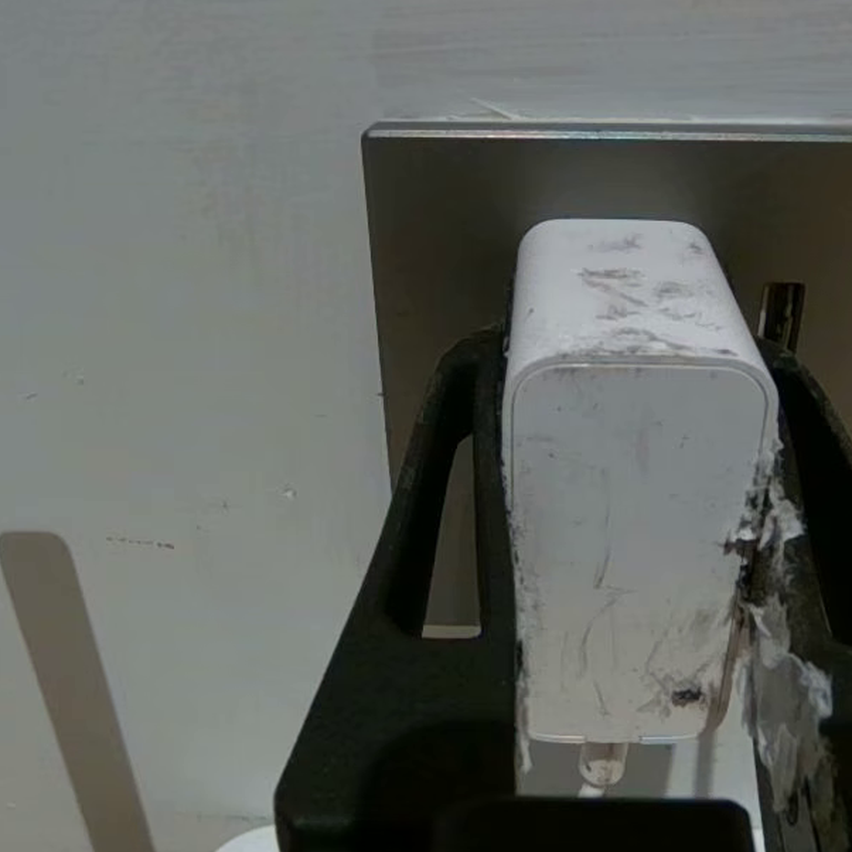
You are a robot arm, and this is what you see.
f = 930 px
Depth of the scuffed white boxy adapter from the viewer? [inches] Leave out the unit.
3.8

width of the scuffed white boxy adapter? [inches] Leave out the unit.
1.1

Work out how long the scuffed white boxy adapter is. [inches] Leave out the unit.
2.8

